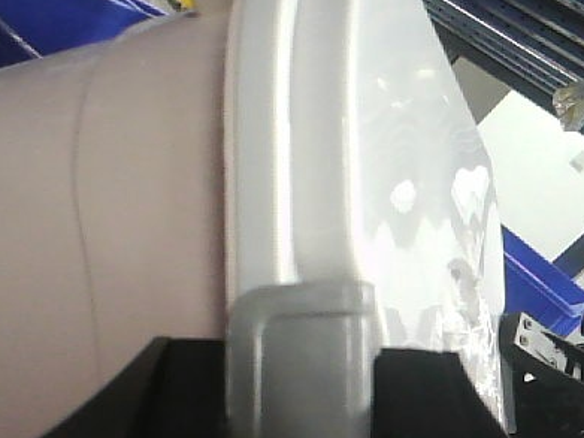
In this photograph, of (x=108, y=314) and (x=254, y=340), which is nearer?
(x=254, y=340)

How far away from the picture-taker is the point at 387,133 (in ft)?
0.49

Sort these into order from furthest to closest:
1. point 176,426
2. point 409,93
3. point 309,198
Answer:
1. point 409,93
2. point 309,198
3. point 176,426

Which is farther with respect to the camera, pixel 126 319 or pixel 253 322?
pixel 126 319

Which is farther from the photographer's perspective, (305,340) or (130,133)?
(130,133)

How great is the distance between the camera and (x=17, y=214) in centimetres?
15.6

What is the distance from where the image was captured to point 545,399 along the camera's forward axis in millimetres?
395

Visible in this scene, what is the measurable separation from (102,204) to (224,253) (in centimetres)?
3.4

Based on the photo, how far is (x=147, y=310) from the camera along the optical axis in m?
0.14

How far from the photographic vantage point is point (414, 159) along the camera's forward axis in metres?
0.16

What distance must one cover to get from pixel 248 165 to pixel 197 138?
1.9 centimetres

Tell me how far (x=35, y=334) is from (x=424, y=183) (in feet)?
0.30

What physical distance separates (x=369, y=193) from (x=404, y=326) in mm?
34

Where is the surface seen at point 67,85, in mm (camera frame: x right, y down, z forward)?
(-49, -29, 163)

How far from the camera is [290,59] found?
0.421 ft

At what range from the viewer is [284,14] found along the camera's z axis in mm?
132

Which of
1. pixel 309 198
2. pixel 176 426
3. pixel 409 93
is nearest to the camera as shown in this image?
pixel 176 426

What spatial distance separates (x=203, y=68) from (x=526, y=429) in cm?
33.6

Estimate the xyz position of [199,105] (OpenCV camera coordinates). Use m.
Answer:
(-0.017, -0.021, 0.137)

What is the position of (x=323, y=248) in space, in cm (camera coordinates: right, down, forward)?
(0.5, 0.5, 11.3)

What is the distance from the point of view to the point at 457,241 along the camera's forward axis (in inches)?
7.74

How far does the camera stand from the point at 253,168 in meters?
0.12
